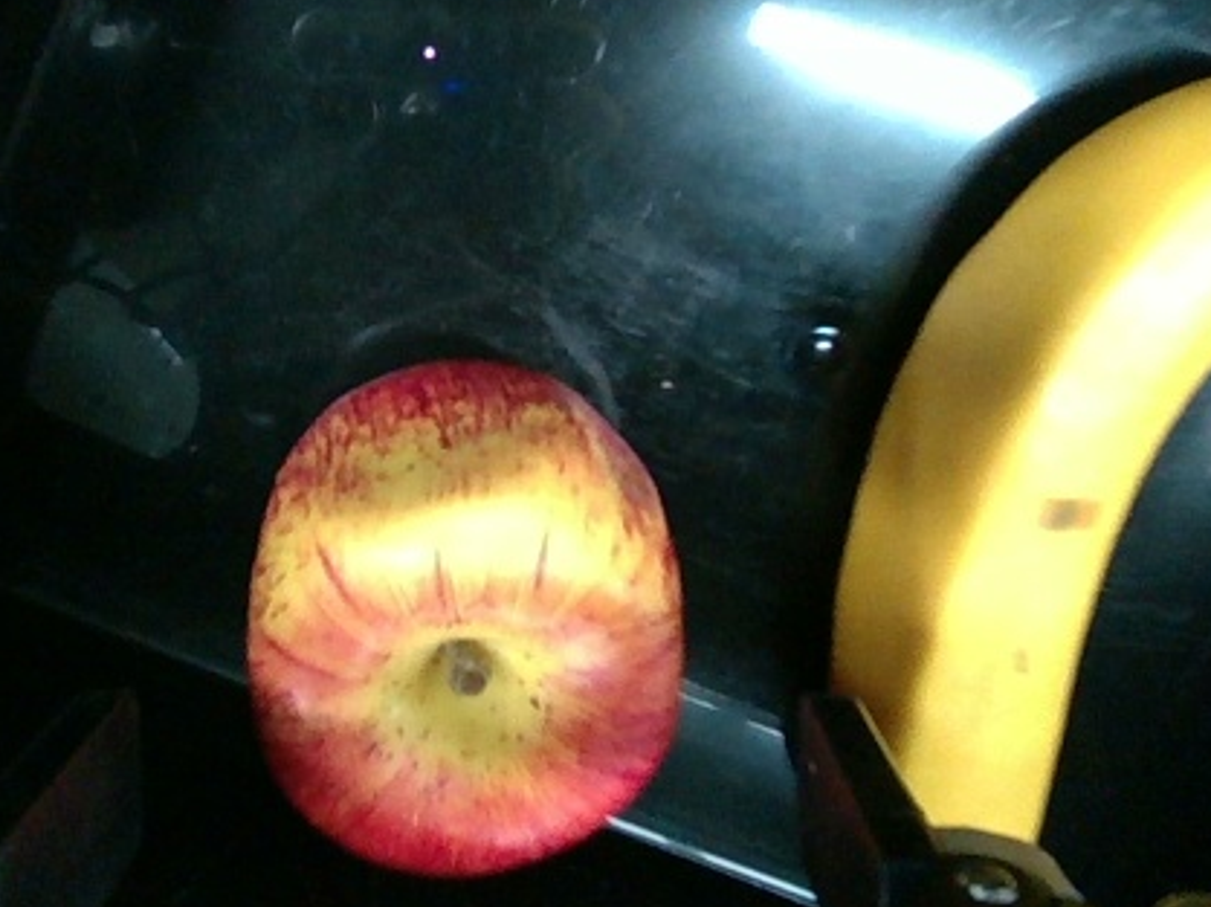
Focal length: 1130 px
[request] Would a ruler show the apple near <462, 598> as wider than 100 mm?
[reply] Nope.
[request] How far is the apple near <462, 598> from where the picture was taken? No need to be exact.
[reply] 146 mm.
